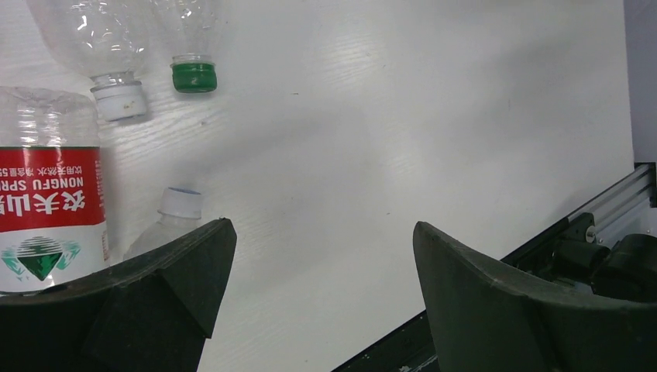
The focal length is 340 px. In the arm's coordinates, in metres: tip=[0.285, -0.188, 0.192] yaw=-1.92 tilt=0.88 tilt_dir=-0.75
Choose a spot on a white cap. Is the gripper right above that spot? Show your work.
White cap: at (181, 203)
Spot straight below the gripper: (246, 190)
Gap right in the picture ~ -0.056 m
Gap up in the picture ~ -0.003 m
Picture right, in the arm's axes = (cos(yaw), sin(yaw)) = (cos(-1.92), sin(-1.92)) = (-0.342, -0.940)
Picture up, in the arm's axes = (-sin(yaw), cos(yaw)) = (0.940, -0.342)
Move = gap right * picture right + gap up * picture up = -0.056 * (-0.342, -0.940) + (-0.003) * (0.940, -0.342) = (0.016, 0.054) m
Target = tip + move = (0.285, -0.188) + (0.016, 0.054) = (0.301, -0.134) m
Distance to move = sqrt(0.016**2 + 0.054**2) = 0.056 m
Lined up (within 0.02 m)? 0.056 >= 0.02, so no
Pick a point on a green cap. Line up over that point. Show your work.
Green cap: at (194, 77)
Spot straight below the gripper: (246, 190)
Gap right in the picture ~ -0.045 m
Gap up in the picture ~ 0.090 m
Picture right, in the arm's axes = (cos(yaw), sin(yaw)) = (cos(-1.92), sin(-1.92)) = (-0.342, -0.940)
Picture up, in the arm's axes = (-sin(yaw), cos(yaw)) = (0.940, -0.342)
Move = gap right * picture right + gap up * picture up = -0.045 * (-0.342, -0.940) + 0.090 * (0.940, -0.342) = (0.100, 0.012) m
Target = tip + move = (0.285, -0.188) + (0.100, 0.012) = (0.385, -0.176) m
Distance to move = sqrt(0.100**2 + 0.012**2) = 0.101 m
Lined up before moving (within 0.02 m)? 0.101 >= 0.02, so no
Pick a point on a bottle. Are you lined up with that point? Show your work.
Bottle: at (94, 31)
Spot straight below the gripper: (246, 190)
Gap right in the picture ~ -0.105 m
Gap up in the picture ~ 0.113 m
Picture right, in the arm's axes = (cos(yaw), sin(yaw)) = (cos(-1.92), sin(-1.92)) = (-0.342, -0.940)
Picture up, in the arm's axes = (-sin(yaw), cos(yaw)) = (0.940, -0.342)
Move = gap right * picture right + gap up * picture up = -0.105 * (-0.342, -0.940) + 0.113 * (0.940, -0.342) = (0.142, 0.060) m
Target = tip + move = (0.285, -0.188) + (0.142, 0.060) = (0.427, -0.128) m
Distance to move = sqrt(0.142**2 + 0.060**2) = 0.154 m
Lined up (within 0.02 m)? 0.154 >= 0.02, so no
